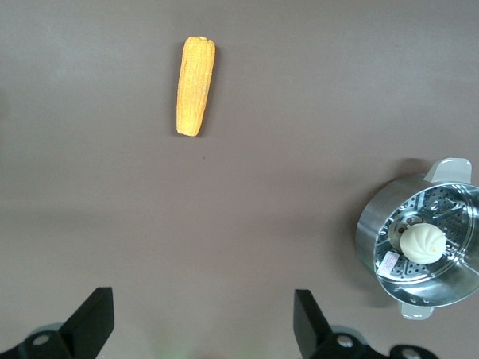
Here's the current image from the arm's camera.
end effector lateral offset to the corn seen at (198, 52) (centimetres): 2.9 left
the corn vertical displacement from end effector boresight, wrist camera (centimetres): 22.5 up
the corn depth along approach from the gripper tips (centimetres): 33.2
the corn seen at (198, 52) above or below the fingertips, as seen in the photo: above
